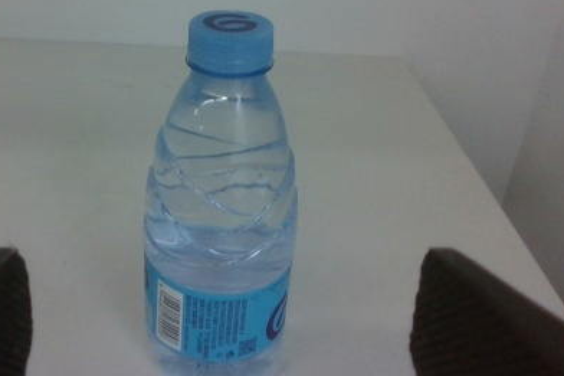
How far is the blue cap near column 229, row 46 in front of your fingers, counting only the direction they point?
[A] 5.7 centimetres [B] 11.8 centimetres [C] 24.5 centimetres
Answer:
B
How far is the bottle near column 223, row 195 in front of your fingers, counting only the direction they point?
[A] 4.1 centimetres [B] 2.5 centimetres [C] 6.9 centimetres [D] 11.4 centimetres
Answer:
D
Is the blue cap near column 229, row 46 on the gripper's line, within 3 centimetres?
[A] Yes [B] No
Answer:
A
